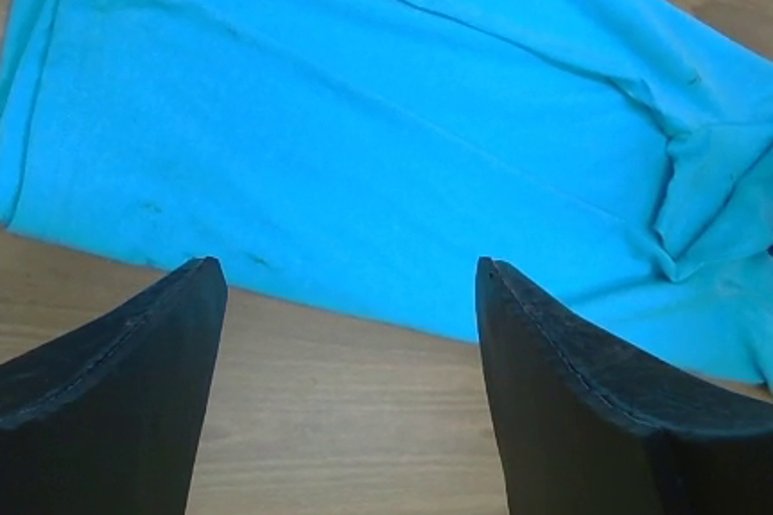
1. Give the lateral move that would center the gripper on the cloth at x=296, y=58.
1.2 inches to the left
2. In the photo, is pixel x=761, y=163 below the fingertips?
no
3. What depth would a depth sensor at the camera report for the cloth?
12.9 inches
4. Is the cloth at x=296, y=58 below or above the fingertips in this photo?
above
